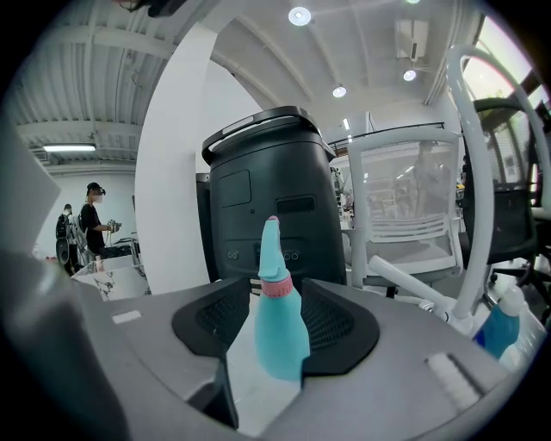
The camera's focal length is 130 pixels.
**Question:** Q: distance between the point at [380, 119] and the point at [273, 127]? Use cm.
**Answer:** 637.7 cm

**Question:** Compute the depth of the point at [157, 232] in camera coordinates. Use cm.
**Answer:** 35.8 cm

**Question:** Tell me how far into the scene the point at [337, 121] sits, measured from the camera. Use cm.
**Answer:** 454.5 cm

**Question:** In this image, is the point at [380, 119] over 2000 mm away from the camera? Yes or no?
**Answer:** yes

